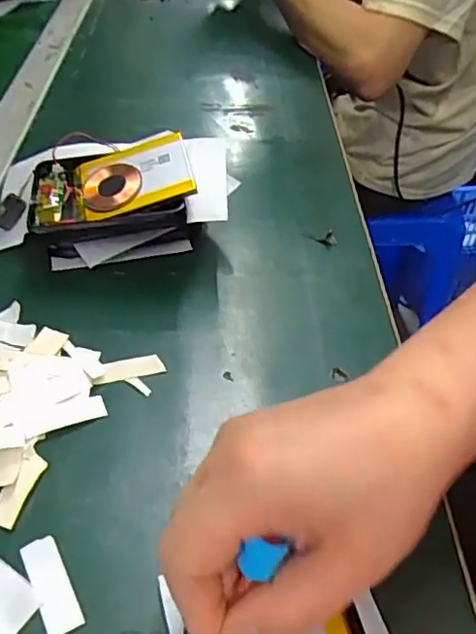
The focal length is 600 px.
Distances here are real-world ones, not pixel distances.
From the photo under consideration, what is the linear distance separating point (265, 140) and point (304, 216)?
0.445 feet

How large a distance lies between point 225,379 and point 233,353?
2.2cm

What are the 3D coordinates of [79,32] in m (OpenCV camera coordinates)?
(-0.204, -0.367, 0.780)

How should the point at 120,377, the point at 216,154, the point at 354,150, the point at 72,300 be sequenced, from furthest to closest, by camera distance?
1. the point at 354,150
2. the point at 216,154
3. the point at 72,300
4. the point at 120,377

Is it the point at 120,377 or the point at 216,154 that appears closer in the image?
the point at 120,377

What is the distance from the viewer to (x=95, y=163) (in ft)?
1.386

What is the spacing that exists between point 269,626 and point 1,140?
48.7cm

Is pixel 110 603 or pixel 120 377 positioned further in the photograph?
pixel 120 377

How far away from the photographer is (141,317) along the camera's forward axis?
1.282 feet

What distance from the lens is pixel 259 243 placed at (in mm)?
457

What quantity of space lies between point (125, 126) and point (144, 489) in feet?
1.392

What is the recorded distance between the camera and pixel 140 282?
41.6 centimetres

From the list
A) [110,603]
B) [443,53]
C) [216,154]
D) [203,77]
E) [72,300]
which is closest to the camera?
[110,603]

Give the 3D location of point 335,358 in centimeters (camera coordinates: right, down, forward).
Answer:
(6.0, 2.6, 37.0)

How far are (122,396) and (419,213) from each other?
0.847 metres

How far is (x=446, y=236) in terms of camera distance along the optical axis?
1.130m

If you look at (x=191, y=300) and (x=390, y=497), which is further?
(x=191, y=300)

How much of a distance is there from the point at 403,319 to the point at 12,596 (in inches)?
56.15

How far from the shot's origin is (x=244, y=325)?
1.273 ft

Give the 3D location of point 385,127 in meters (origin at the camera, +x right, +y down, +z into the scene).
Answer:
(0.231, -0.297, 0.955)

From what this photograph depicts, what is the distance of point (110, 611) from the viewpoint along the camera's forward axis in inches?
9.94

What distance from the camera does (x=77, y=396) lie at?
334 mm

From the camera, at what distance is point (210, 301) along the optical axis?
1.338 ft
